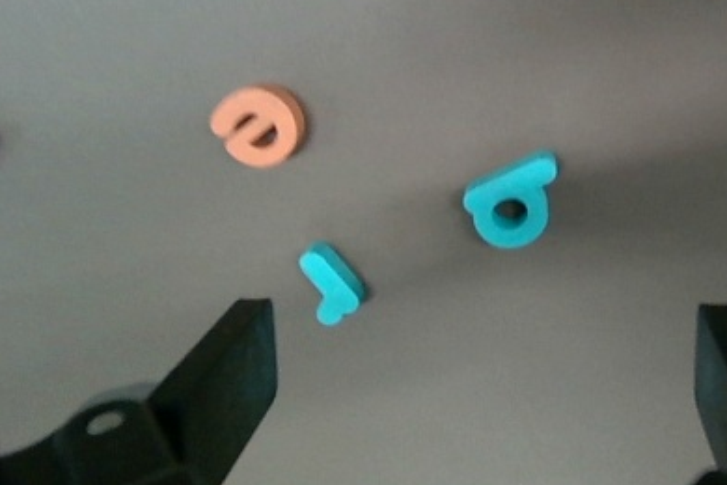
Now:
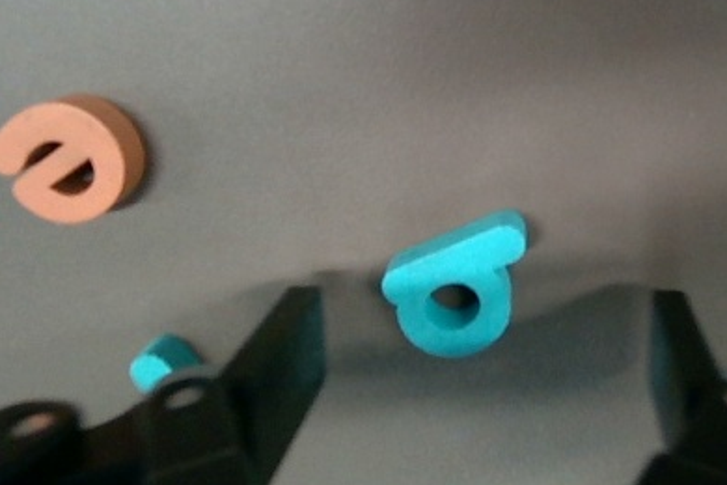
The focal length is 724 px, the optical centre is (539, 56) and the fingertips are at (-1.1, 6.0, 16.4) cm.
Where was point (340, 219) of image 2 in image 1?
[433, 158]
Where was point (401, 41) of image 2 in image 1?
[473, 37]
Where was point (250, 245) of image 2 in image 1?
[373, 177]
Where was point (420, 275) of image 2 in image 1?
[487, 194]
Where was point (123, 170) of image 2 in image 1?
[296, 131]
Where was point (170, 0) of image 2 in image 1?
[320, 19]
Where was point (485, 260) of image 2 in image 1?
[530, 182]
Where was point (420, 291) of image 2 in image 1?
[487, 205]
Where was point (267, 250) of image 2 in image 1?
[384, 181]
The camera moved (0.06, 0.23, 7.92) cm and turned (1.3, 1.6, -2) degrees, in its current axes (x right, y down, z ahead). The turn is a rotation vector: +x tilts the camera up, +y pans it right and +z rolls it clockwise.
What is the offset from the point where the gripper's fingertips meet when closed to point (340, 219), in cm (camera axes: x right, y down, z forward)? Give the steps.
Same point in image 1: (433, 158)
Lens distortion: small
Without the rotation = (433, 158) rotated by (-1.3, -1.6, 2) degrees = (408, 171)
Parallax in x = 408 - 340 = 68 px
Pixels from centre = 408 - 539 = -131 px
Depth = (focal length * move right - pixels from centre * move ahead) / parallax = (724 * 0.06 - (-131) * 7.92) / 68 = (43.44 - (-1037.52)) / 68 = 1080.96 / 68 = 15.9 cm
Right of the camera = (x - centre x) * depth / focal length = (340 - 539) * 15.9 / 724 = -4.4 cm
Down from the camera = (y - centre y) * depth / focal length = (219 - 56) * 15.9 / 724 = 3.6 cm
Offset = (right, down, depth) - fingertips = (-4.4, 3.6, 15.9) - (-1.1, 6.0, 16.4) = (-3.3, -2.4, -0.5) cm
Between the fingers? no
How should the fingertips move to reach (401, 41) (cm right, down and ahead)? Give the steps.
Same point in image 1: (473, 37)
Lens distortion: small
Without the rotation = (473, 37) rotated by (-1.3, -1.6, 2) degrees = (453, 51)
Parallax in x = 453 - 401 = 52 px
Pixels from centre = 453 - 539 = -86 px
Depth = (focal length * move right - pixels from centre * move ahead) / parallax = (724 * 0.06 - (-86) * 7.92) / 52 = (43.44 - (-681.12)) / 52 = 724.56 / 52 = 13.9 cm
Right of the camera = (x - centre x) * depth / focal length = (401 - 539) * 13.9 / 724 = -2.6 cm
Down from the camera = (y - centre y) * depth / focal length = (41 - 56) * 13.9 / 724 = -0.3 cm
Offset = (right, down, depth) - fingertips = (-2.6, -0.3, 13.9) - (-1.1, 6.0, 16.4) = (-1.5, -6.3, -2.5) cm
Between the fingers? no
